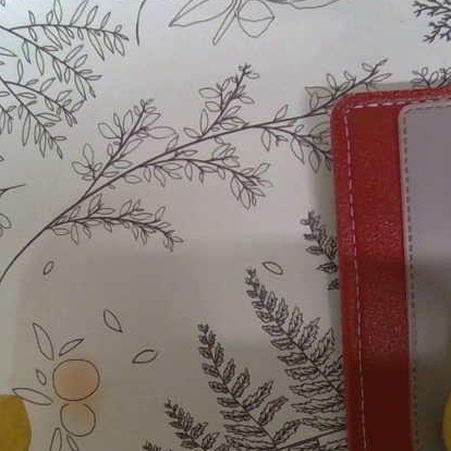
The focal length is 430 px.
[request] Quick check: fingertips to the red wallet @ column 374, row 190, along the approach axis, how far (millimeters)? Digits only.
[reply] 23
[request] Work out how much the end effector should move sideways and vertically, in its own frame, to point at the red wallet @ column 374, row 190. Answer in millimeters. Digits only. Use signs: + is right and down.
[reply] (31, -44)
